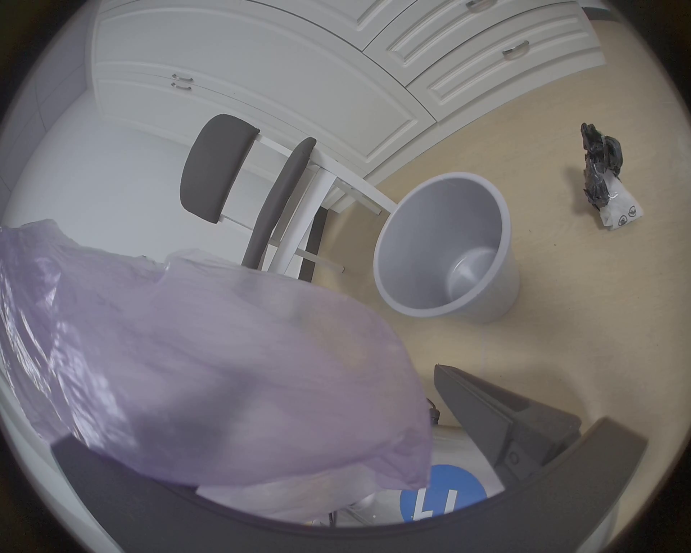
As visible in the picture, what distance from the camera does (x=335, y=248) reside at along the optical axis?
1071 millimetres

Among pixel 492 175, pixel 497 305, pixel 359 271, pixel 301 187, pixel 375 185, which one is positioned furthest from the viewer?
pixel 375 185

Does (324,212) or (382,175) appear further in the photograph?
(324,212)

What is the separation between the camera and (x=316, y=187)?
35.2 centimetres

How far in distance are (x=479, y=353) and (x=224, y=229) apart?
127.4 centimetres

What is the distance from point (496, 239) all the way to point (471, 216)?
0.267 feet

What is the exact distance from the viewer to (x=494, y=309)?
0.259 meters

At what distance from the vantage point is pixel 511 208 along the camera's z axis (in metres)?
0.343

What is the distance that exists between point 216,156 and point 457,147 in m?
0.850

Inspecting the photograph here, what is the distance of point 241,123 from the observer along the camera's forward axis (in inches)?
18.28

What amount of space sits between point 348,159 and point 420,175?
0.345m

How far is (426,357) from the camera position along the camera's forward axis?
0.428 metres

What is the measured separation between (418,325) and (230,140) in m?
0.834

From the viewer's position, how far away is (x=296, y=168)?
30.1 cm

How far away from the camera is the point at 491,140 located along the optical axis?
411 millimetres

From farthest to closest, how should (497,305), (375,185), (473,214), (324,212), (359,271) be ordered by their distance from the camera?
(324,212), (375,185), (359,271), (473,214), (497,305)

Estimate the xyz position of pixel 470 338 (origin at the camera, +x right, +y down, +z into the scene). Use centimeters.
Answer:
(27.7, 13.5, 35.4)

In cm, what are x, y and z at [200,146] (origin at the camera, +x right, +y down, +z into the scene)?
(-50.7, -45.5, 46.0)

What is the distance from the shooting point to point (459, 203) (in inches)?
11.13

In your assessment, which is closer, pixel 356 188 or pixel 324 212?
pixel 356 188

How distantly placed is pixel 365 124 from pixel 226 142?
1.701 ft

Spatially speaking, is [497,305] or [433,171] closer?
[497,305]

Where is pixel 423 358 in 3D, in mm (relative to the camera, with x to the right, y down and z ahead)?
(200, 209, 435)
